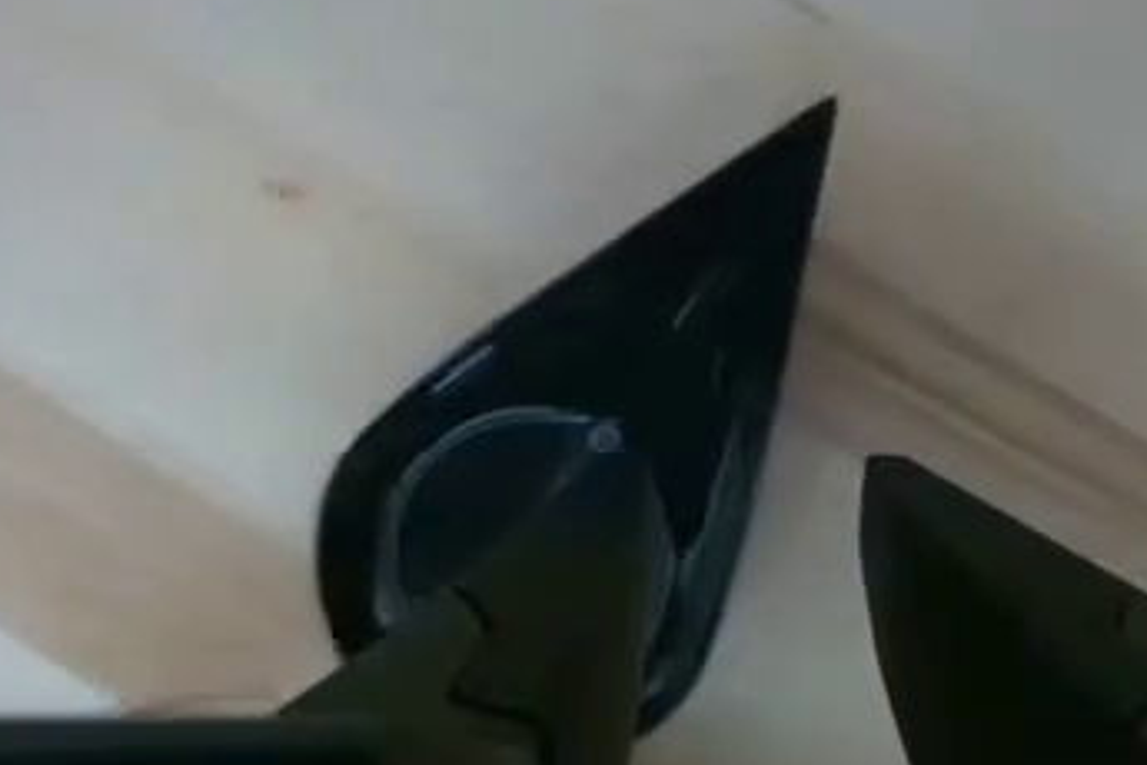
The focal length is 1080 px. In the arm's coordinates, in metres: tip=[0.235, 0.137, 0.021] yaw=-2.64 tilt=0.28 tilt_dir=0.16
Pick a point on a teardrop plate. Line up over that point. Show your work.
Teardrop plate: at (590, 420)
Spot straight below the gripper: (786, 425)
Gap right in the picture ≈ -0.022 m
Gap up in the picture ≈ 0.002 m
Picture right, in the arm's axes = (cos(yaw), sin(yaw)) = (cos(-2.64), sin(-2.64)) = (-0.877, -0.481)
Picture up, in the arm's axes = (-sin(yaw), cos(yaw)) = (0.481, -0.877)
Move = gap right × picture right + gap up × picture up = -0.022 × (-0.877, -0.481) + 0.002 × (0.481, -0.877) = (0.020, 0.009) m
Target = tip + move = (0.235, 0.137) + (0.020, 0.009) = (0.255, 0.146) m
Length of the move = √(0.020² + 0.009²) = 0.022 m
Lined up before moving (within 0.02 m)? 0.022 ≥ 0.02, so no
